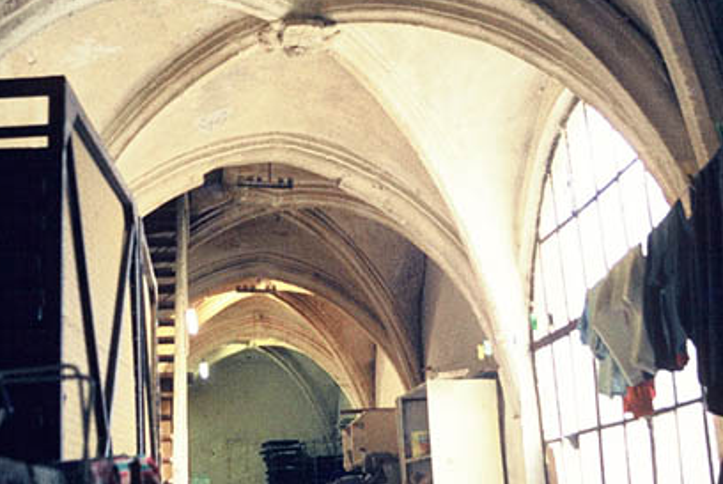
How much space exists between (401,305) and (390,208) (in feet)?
13.2

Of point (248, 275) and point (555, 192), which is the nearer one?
point (555, 192)

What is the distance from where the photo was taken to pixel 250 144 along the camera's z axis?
458 inches

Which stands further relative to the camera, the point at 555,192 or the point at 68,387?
the point at 555,192

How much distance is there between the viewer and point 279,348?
89.9 feet

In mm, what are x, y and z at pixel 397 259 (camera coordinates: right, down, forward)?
(517, 250, 15849)

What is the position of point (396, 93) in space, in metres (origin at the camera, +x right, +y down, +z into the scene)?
(0.32, -1.39, 10.20)

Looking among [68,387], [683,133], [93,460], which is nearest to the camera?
[93,460]

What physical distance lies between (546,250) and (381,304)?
5.86 metres

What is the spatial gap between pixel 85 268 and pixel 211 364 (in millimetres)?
23714

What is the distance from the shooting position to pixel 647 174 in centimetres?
795

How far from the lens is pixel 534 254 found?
11.0 meters

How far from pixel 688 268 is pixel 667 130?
212cm

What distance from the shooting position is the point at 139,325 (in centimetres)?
546

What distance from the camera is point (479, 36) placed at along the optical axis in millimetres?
8127

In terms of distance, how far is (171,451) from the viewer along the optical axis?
12456mm

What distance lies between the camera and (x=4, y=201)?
394cm

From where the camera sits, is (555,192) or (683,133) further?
(555,192)

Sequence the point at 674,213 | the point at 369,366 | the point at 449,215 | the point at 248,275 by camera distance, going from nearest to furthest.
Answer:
the point at 674,213 → the point at 449,215 → the point at 248,275 → the point at 369,366

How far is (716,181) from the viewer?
4.41 meters

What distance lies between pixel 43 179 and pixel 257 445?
24.1 meters

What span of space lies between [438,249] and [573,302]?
2.57 meters

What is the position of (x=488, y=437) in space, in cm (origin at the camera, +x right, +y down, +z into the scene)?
(131, 202, 1160)
